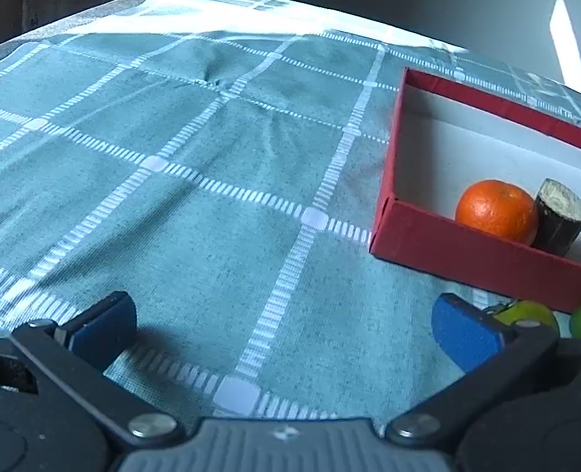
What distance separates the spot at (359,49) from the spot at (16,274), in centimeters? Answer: 40.0 centimeters
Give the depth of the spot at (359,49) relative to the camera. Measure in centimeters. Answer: 44.2 centimeters
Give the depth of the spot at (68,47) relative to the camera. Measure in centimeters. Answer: 33.7 centimeters
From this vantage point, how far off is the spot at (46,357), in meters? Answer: 0.079 meters
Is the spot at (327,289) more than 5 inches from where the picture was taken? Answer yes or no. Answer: yes
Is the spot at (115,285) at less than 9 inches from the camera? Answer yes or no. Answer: yes
